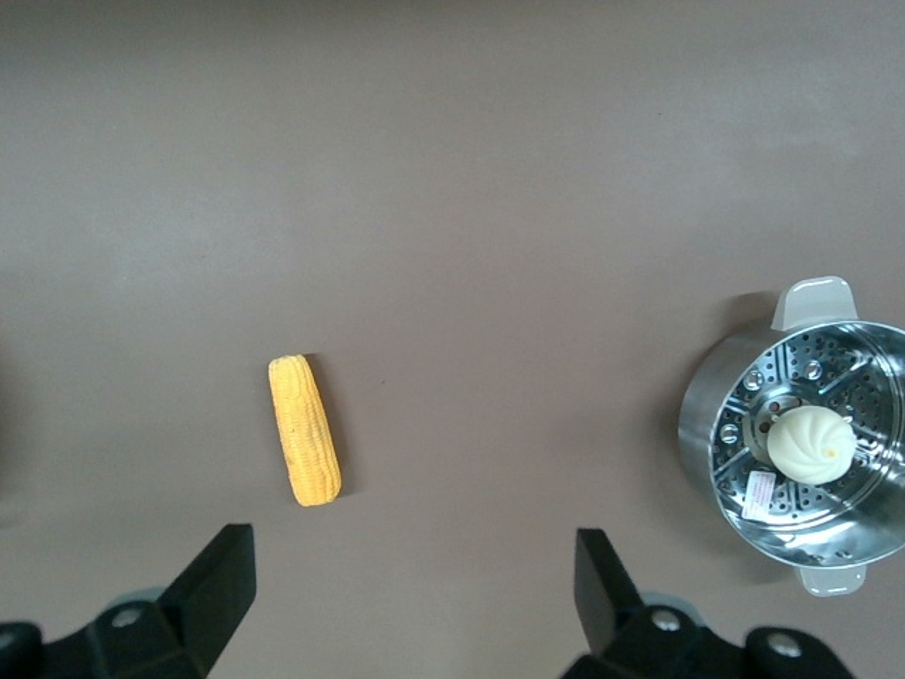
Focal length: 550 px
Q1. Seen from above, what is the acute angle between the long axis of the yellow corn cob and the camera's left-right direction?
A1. 79 deg.

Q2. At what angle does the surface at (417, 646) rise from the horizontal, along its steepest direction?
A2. 0 deg.

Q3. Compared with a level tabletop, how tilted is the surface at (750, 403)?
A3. 2 deg.

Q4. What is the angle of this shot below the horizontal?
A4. 83 deg.

